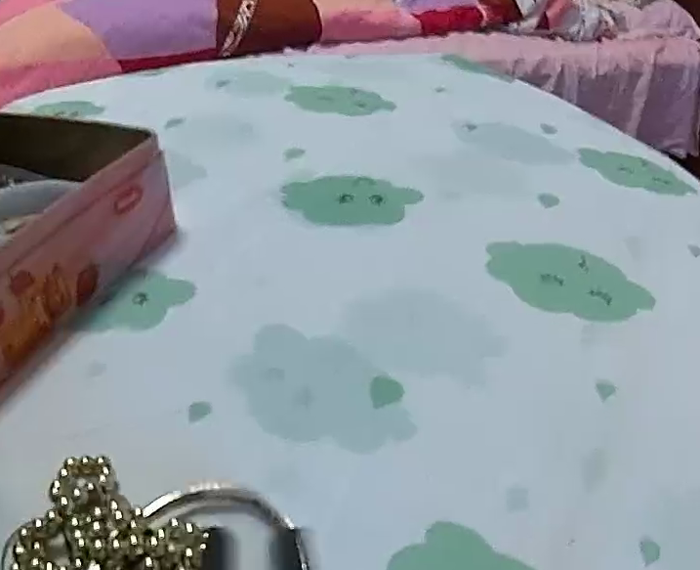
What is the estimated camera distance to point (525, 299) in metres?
0.224

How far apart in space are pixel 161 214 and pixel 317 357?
0.346ft

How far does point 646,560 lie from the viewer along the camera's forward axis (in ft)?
0.450

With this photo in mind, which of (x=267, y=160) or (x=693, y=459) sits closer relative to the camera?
(x=693, y=459)

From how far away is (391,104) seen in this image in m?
0.364

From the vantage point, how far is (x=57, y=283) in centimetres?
20.3

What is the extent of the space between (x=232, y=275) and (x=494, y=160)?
0.515ft

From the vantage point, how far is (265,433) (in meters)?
0.173

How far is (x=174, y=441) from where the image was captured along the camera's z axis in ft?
0.556

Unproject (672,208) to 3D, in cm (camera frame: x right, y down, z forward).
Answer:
(16.9, -4.6, 27.9)

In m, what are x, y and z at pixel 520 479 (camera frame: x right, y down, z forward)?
(0.051, 0.053, 0.161)

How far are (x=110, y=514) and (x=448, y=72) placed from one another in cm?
36.8

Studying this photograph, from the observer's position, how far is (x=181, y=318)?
215 millimetres

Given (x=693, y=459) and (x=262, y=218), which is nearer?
(x=693, y=459)

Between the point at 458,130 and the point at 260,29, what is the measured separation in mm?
710

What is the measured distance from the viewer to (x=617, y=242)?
255 millimetres

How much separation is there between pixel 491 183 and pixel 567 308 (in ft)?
0.302

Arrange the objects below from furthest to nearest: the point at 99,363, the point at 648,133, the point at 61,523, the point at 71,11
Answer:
the point at 648,133 → the point at 71,11 → the point at 99,363 → the point at 61,523

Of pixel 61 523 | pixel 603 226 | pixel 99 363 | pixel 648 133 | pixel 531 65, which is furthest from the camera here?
pixel 648 133

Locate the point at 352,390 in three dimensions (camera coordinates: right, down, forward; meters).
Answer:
(0.001, 0.033, 0.187)

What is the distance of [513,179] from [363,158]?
0.253 ft

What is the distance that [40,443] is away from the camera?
166 mm

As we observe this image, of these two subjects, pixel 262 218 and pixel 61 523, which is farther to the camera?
pixel 262 218
